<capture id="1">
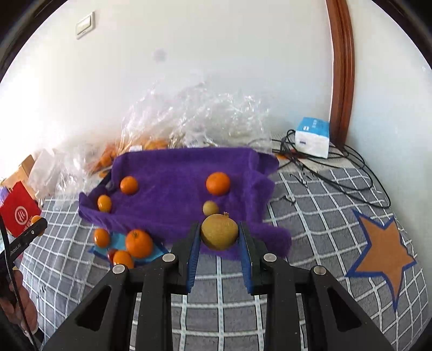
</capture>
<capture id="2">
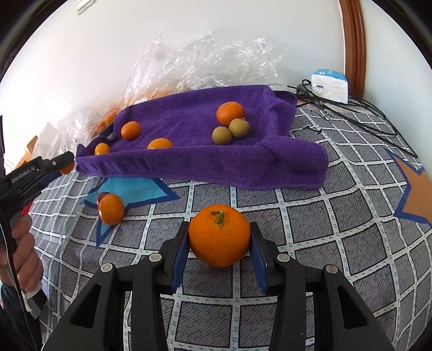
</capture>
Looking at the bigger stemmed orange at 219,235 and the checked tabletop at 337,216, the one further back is the checked tabletop.
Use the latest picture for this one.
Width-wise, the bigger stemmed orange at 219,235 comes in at 39 millimeters.
